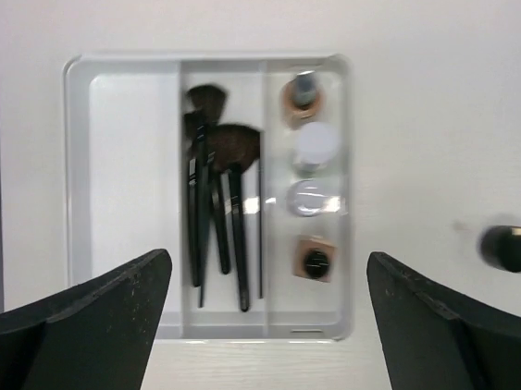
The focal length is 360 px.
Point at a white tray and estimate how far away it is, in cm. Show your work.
Pixel: (124, 99)
Endpoints: (208, 54), (208, 338)
Apparent size = 338 - 54 = 284 px
True size: about 28.7 cm
Distance from the camera = focal length * true size / apparent size = 360 * 28.7 / 284 = 36.4 cm
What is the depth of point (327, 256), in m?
0.280
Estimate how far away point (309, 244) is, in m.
0.297
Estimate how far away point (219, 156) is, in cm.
35.1
